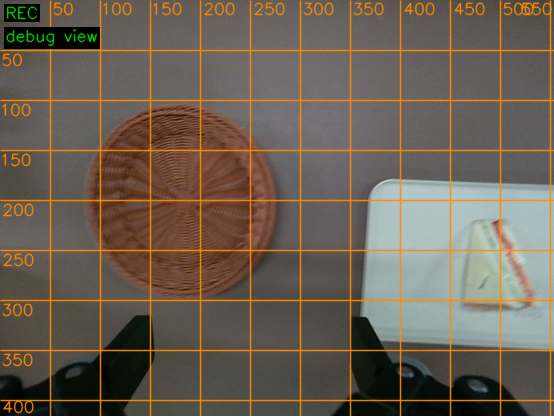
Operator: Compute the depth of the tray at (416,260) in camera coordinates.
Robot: Roughly 54.4 centimeters.
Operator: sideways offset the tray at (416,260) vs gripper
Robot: 23.6 centimeters right.
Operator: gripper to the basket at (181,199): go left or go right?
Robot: Left.
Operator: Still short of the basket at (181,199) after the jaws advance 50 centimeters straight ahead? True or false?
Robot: False.
